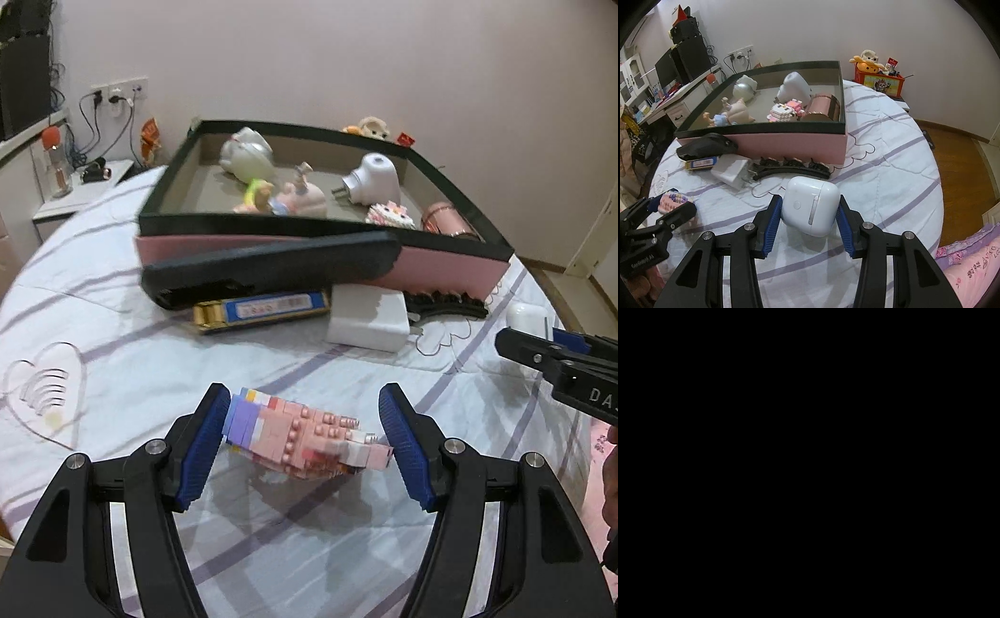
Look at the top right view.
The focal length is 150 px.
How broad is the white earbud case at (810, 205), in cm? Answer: approximately 4.0 centimeters
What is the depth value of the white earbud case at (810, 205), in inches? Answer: approximately 3.9 inches
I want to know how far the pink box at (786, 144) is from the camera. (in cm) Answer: approximately 15.5 centimeters
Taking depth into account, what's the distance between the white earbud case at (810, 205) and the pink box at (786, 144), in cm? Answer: approximately 7.9 centimeters
